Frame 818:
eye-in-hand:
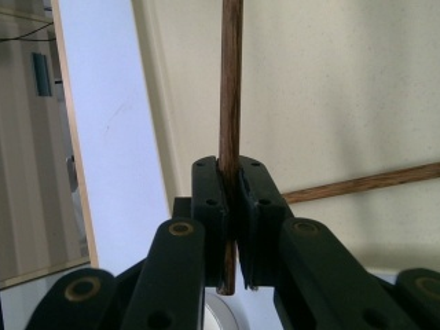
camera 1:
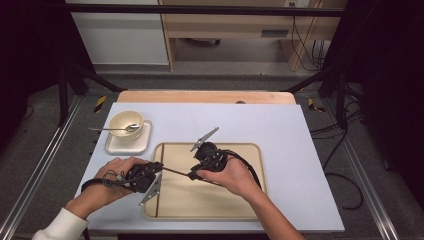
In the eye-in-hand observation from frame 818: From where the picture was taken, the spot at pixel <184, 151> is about 231 mm away.
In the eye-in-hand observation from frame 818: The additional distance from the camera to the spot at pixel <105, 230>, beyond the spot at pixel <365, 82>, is 228 mm.
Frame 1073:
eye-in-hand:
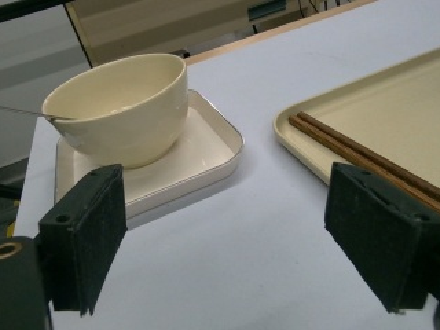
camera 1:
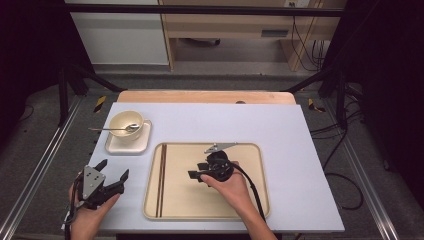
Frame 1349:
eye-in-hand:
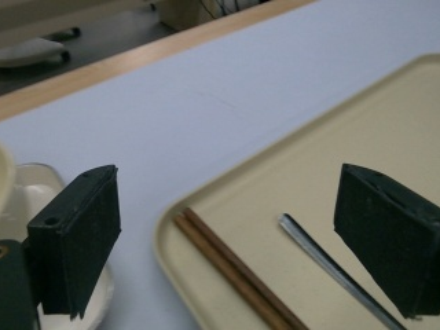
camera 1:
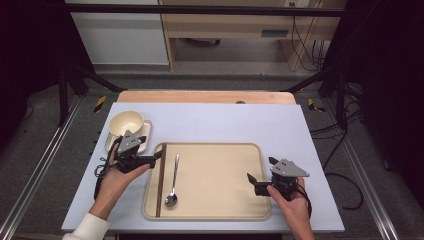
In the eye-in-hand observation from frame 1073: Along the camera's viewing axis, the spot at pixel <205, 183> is 220 mm out.
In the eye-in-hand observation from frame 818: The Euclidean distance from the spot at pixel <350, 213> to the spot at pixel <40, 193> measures 1398 mm.
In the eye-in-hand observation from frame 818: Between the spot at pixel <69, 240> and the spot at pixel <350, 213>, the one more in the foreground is the spot at pixel <350, 213>.
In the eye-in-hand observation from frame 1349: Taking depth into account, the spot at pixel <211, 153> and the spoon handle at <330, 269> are 127 mm apart.
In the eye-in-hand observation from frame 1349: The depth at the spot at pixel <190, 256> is 188 mm.
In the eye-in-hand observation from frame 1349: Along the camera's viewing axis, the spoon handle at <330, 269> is 185 mm out.
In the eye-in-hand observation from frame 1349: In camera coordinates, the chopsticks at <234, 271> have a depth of 177 mm.
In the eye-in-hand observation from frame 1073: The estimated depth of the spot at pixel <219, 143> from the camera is 263 mm.
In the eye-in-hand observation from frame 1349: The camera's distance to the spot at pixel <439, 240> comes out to 66 mm.
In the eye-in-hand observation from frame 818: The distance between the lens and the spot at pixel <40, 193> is 1250 mm.
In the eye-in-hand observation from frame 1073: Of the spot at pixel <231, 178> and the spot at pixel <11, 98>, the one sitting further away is the spot at pixel <11, 98>.
